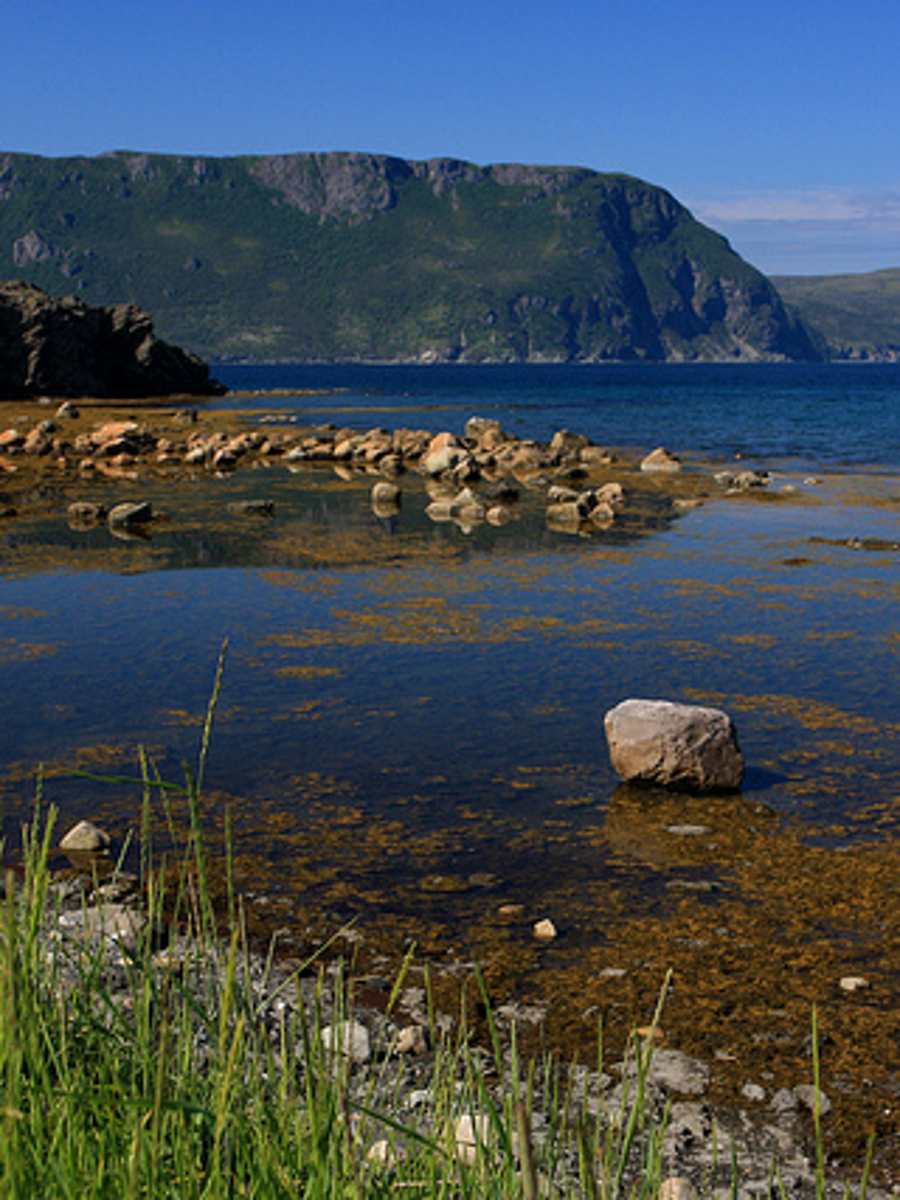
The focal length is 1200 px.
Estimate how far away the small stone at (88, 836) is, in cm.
627.3
